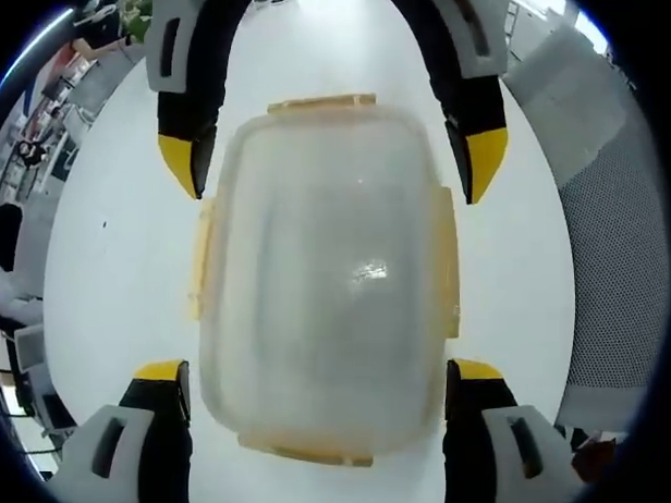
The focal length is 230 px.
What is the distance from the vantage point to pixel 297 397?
0.144 m

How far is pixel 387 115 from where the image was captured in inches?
7.32

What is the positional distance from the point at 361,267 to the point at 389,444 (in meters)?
0.141

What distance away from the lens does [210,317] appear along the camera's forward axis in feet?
0.542

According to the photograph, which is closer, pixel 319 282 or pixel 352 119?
pixel 319 282

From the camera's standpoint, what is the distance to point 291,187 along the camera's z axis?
0.590 ft

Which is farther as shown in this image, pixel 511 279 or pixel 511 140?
pixel 511 140

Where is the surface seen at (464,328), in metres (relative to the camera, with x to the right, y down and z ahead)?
(0.092, 0.054, 0.140)

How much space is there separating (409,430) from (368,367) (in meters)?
0.065

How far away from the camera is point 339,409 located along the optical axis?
138mm

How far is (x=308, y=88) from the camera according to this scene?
20.7 centimetres

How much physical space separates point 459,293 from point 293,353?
4.93 inches

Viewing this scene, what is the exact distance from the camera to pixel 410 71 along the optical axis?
0.656 feet

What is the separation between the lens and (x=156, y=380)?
6.0cm

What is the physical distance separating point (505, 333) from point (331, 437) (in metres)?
0.154

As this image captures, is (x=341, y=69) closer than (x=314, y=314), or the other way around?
(x=314, y=314)

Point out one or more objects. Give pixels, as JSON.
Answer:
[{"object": "white round table", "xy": [129, 275]}, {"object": "grey mesh chair", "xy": [624, 243]}, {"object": "clear plastic food container", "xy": [325, 286]}]

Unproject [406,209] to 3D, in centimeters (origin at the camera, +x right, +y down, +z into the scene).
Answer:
(5.3, -3.1, 16.4)
